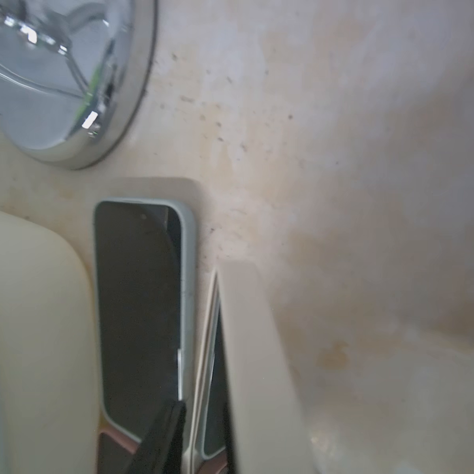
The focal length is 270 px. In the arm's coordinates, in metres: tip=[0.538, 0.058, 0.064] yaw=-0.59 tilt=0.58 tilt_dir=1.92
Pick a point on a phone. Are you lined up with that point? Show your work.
Phone: at (143, 229)
Where the gripper would land: (265, 343)
Offset right in the picture ≈ -0.072 m
Offset up in the picture ≈ 0.052 m
Picture right, in the arm's axes = (cos(yaw), sin(yaw)) = (cos(-0.59), sin(-0.59)) = (0.831, -0.556)
Picture up, in the arm's axes = (-sin(yaw), cos(yaw)) = (0.556, 0.831)
Move = offset right × picture right + offset up × picture up = -0.072 × (0.831, -0.556) + 0.052 × (0.556, 0.831) = (-0.031, 0.083) m
Goal = tip + move = (0.538, 0.058) + (-0.031, 0.083) = (0.507, 0.141) m
Distance to move = √((-0.031)² + 0.083²) = 0.089 m
Lined up (within 0.02 m)? 0.089 ≥ 0.02, so no
